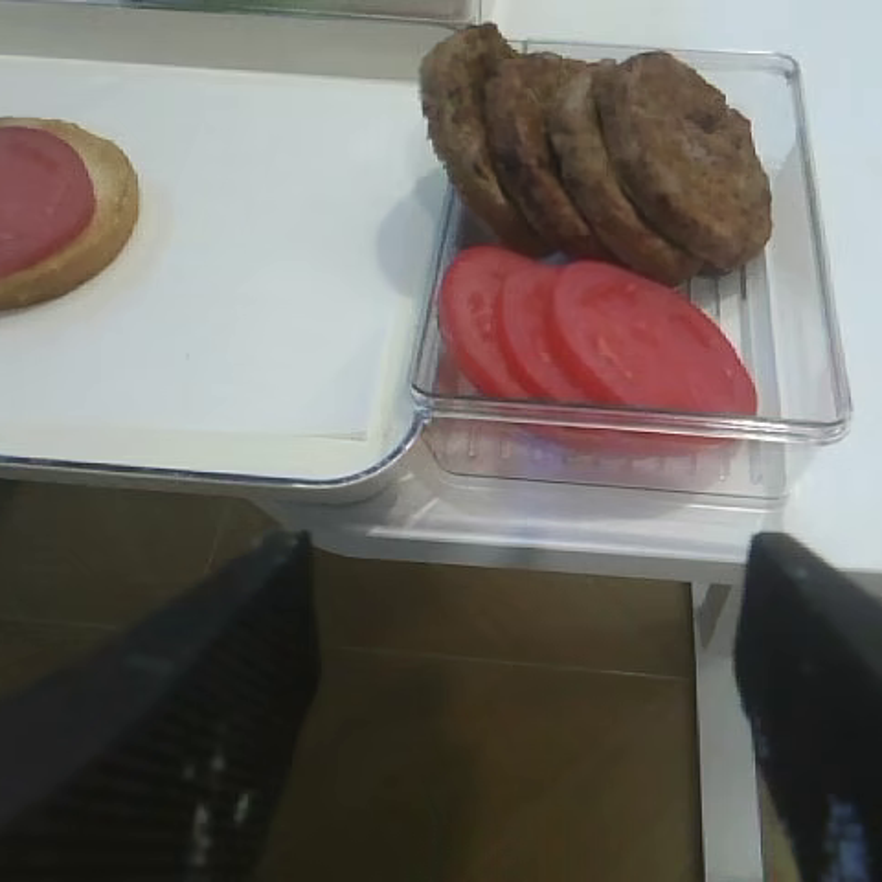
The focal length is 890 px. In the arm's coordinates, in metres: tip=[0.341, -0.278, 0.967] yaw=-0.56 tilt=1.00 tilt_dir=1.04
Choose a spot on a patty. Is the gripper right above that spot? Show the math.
Patty: pixel (684, 157)
Going straight down, the gripper lands at: (549, 828)
Offset right in the image: about 0.055 m
Offset up in the image: about 0.225 m
Image right, in the arm's axes = (cos(yaw), sin(yaw)) = (cos(-0.56), sin(-0.56)) = (0.847, -0.531)
Image up, in the arm's axes = (-sin(yaw), cos(yaw)) = (0.531, 0.847)
Move = offset right * image right + offset up * image up = 0.055 * (0.847, -0.531) + 0.225 * (0.531, 0.847) = (0.166, 0.161) m
Goal = tip + move = (0.341, -0.278) + (0.166, 0.161) = (0.507, -0.117) m
Length of the move = sqrt(0.166^2 + 0.161^2) = 0.231 m
Lined up (within 0.02 m)? 0.231 >= 0.02, so no
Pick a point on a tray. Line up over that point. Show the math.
Tray: pixel (774, 307)
Going straight down, the gripper lands at: (549, 828)
Offset right in the image: about 0.092 m
Offset up in the image: about 0.191 m
Image right, in the arm's axes = (cos(yaw), sin(yaw)) = (cos(-0.56), sin(-0.56)) = (0.847, -0.531)
Image up, in the arm's axes = (-sin(yaw), cos(yaw)) = (0.531, 0.847)
Move = offset right * image right + offset up * image up = 0.092 * (0.847, -0.531) + 0.191 * (0.531, 0.847) = (0.179, 0.113) m
Goal = tip + move = (0.341, -0.278) + (0.179, 0.113) = (0.520, -0.165) m
Length of the move = sqrt(0.179^2 + 0.113^2) = 0.212 m
Already lined up (within 0.02 m)? 0.212 >= 0.02, so no
